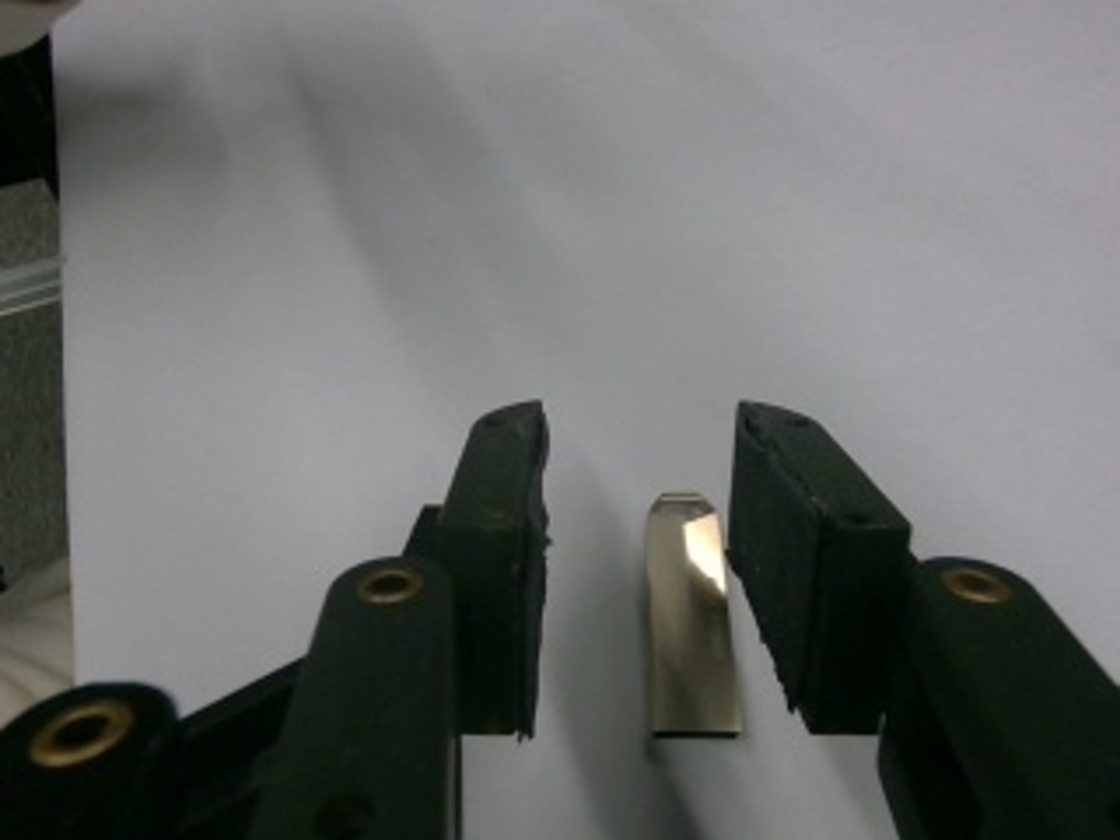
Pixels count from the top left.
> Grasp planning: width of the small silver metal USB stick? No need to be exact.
13 millimetres
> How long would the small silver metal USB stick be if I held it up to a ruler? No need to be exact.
39 millimetres
